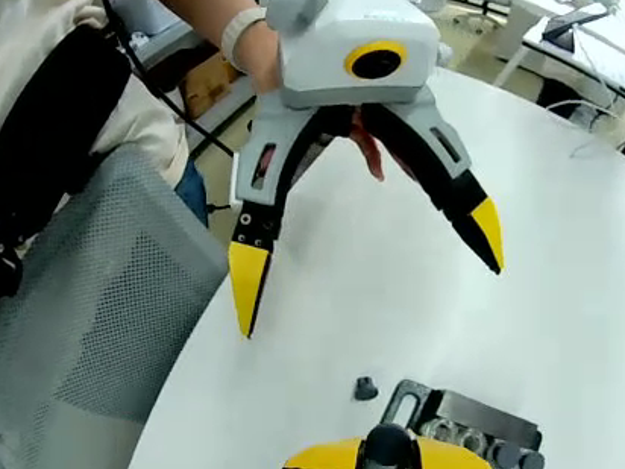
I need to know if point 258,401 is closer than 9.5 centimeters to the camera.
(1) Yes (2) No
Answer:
(2)
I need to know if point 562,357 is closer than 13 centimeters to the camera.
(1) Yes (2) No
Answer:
(2)
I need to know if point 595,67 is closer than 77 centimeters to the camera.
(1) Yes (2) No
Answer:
(1)
